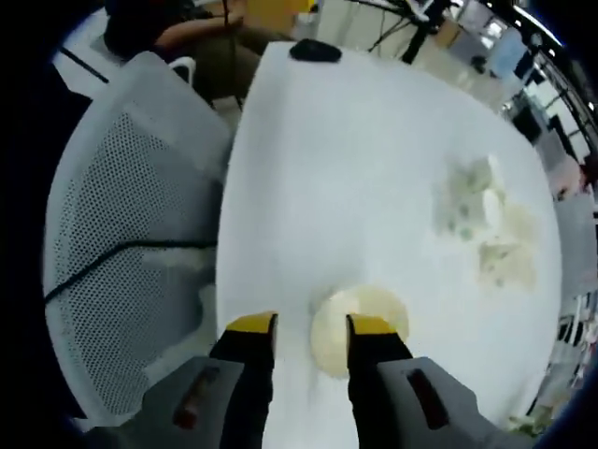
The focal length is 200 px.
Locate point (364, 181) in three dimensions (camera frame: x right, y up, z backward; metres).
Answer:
(0.067, 0.054, -0.223)

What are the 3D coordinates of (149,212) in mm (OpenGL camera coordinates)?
(-149, 14, -140)

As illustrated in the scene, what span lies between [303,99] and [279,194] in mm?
157

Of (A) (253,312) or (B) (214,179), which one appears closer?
(A) (253,312)

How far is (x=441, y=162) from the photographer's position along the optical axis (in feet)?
0.81

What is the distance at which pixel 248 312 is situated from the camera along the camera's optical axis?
181 millimetres

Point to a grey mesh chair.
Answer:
(121, 234)

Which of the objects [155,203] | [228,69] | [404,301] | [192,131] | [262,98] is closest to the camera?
[155,203]

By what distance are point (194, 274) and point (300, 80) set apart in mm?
322

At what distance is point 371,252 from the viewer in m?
0.20

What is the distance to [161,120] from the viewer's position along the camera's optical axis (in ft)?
0.42

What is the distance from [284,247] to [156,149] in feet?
0.54

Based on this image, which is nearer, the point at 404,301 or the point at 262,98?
the point at 404,301

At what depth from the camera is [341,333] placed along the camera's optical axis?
0.18 metres

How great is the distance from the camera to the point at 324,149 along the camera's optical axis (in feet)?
0.75

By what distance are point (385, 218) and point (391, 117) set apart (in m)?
0.17

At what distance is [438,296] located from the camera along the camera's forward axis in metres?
0.20

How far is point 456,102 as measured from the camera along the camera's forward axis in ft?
1.01
